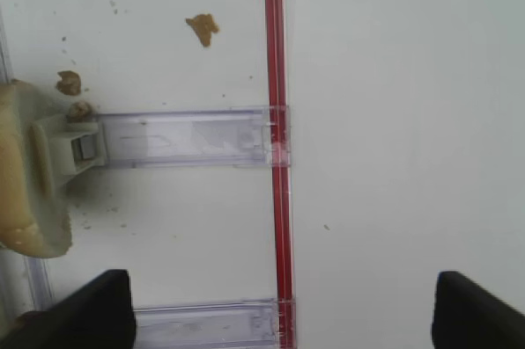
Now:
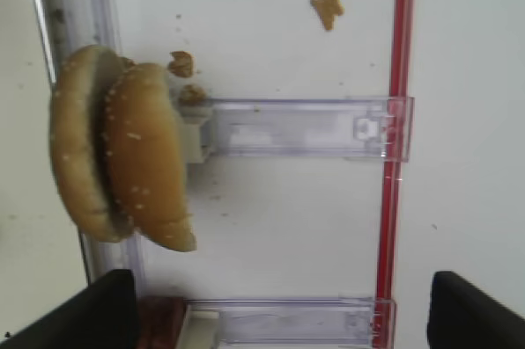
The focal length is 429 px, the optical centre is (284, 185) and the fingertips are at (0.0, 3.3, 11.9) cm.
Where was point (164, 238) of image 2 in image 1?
[15, 245]
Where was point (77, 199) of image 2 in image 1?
out of view
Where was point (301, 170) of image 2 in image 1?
[193, 178]
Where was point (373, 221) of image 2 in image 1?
[266, 225]
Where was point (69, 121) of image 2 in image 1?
out of view
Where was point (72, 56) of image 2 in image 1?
out of view
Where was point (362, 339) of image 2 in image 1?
[268, 340]
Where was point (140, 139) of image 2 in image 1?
out of view
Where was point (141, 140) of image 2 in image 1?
out of view
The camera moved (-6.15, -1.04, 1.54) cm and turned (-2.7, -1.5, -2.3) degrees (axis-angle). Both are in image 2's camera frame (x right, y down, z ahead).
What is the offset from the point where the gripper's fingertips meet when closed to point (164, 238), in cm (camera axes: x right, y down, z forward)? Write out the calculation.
Match in image 1: (15, 245)
Lens distortion: small
Corrected for the turn = (15, 245) rotated by (2.7, 1.5, 2.3) degrees = (30, 213)
Shift in x = 30 - 164 = -134 px
Pixels from centre = 30 - 284 = -254 px
Depth = (focal length * move right - pixels from centre * move ahead) / shift = (429 * (-6.15) - (-254) * 1.54) / (-134) = (-2638.35 - (-391.16)) / (-134) = -2247.19 / (-134) = 16.8 cm
Right of the camera = (x - centre x) * depth / focal length = (164 - 284) * 16.8 / 429 = -4.7 cm
Down from the camera = (y - centre y) * depth / focal length = (238 - 185) * 16.8 / 429 = 2.1 cm
From the fingertips = (right, down, depth) - fingertips = (-4.7, 2.1, 16.8) - (0.0, 3.3, 11.9) = (-4.7, -1.2, 4.9) cm
Between the fingers? no
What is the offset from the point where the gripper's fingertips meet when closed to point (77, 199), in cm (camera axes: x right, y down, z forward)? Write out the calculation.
Match in image 1: out of view, so can't triangulate
Estimated depth ≈ 16.9 cm
Right of the camera ≈ -8.0 cm
Down from the camera ≈ 0.5 cm
From the fingertips = (right, down, depth) - fingertips = (-8.0, 0.5, 16.9) - (0.0, 3.3, 11.9) = (-8.0, -2.8, 5.0) cm
Between the fingers? no
